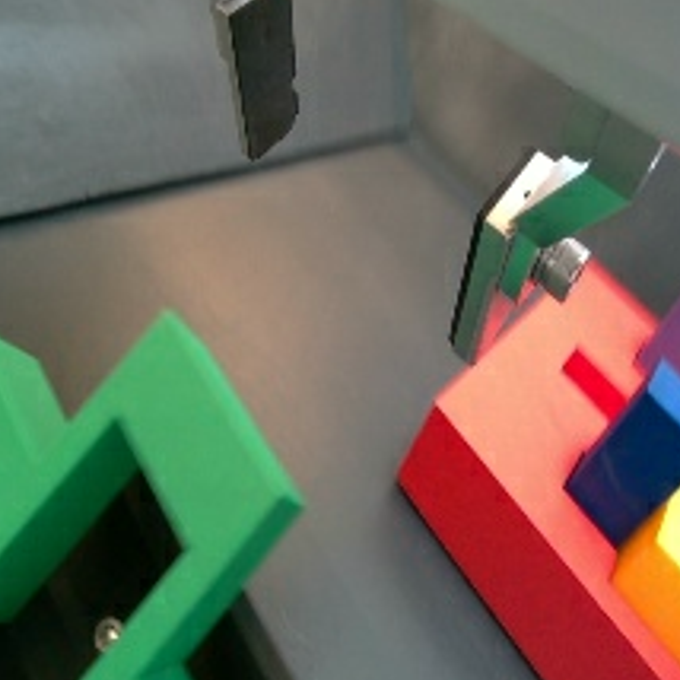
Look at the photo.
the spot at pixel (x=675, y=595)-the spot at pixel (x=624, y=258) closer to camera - the spot at pixel (x=675, y=595)
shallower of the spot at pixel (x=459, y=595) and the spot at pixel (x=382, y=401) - the spot at pixel (x=459, y=595)
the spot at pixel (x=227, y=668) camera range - 6.8 inches
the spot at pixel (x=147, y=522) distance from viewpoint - 8.0 inches
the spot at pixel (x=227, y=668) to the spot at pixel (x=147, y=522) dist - 2.3 inches
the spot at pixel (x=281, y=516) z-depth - 5.9 inches
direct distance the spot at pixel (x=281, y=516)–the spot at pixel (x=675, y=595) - 6.7 inches
